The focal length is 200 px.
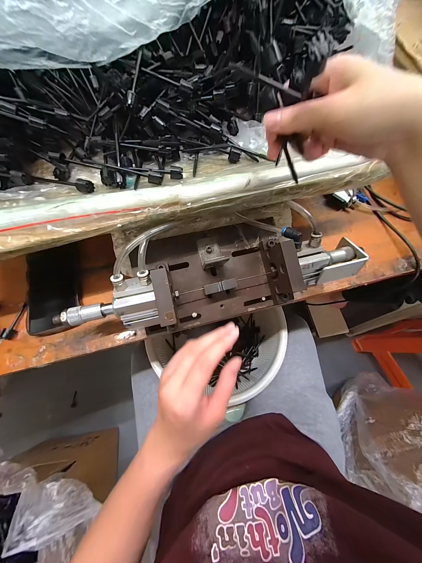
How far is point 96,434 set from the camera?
75.7 cm

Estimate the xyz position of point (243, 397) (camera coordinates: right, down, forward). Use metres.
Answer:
(0.072, 0.261, 0.442)

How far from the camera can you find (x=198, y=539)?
0.604 feet

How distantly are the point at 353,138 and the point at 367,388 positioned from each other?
0.944 meters

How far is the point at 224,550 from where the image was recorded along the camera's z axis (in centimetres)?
18.0

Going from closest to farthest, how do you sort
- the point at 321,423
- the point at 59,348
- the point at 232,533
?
the point at 232,533
the point at 59,348
the point at 321,423

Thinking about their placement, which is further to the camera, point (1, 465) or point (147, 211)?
point (1, 465)

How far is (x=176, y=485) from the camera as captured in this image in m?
0.319

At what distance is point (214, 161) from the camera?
0.281 metres

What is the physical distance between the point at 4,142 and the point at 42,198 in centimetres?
6.6

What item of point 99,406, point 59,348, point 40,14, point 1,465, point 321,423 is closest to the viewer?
point 40,14

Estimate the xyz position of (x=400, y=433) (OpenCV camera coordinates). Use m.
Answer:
(0.522, 0.417, 0.539)

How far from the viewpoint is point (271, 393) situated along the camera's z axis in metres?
0.439

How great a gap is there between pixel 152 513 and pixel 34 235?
32.8cm

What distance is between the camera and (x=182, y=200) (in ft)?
0.784

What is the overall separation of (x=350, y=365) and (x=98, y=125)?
132.4 cm

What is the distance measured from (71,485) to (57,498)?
28 mm

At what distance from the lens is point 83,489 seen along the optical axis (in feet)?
1.511

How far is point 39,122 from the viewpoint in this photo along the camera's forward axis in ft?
0.758

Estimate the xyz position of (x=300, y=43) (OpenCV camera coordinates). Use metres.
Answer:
(0.118, -0.315, 0.260)

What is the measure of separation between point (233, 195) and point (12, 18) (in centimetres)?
23.4

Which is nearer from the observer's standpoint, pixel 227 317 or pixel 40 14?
pixel 40 14
